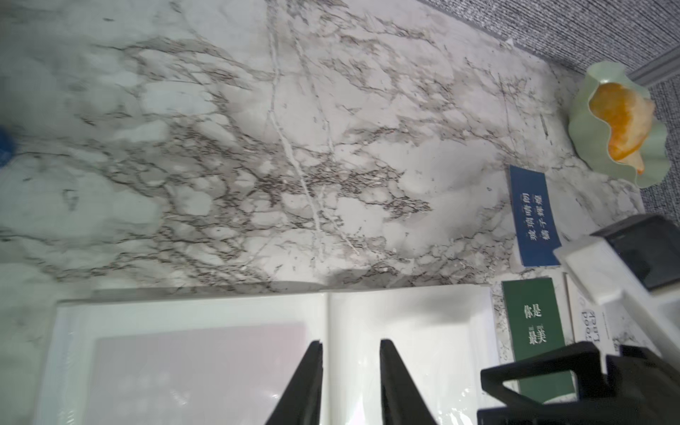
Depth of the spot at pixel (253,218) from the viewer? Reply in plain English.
Close to 21.5 centimeters.
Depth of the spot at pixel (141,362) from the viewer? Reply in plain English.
The camera is 16.4 centimeters from the spot at pixel (141,362).
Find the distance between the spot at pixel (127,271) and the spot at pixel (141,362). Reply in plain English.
roughly 6.2 centimeters
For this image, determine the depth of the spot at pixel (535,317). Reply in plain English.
I'd say 31.7 centimeters.
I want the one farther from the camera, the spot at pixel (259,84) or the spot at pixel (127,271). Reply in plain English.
I'd go with the spot at pixel (259,84).
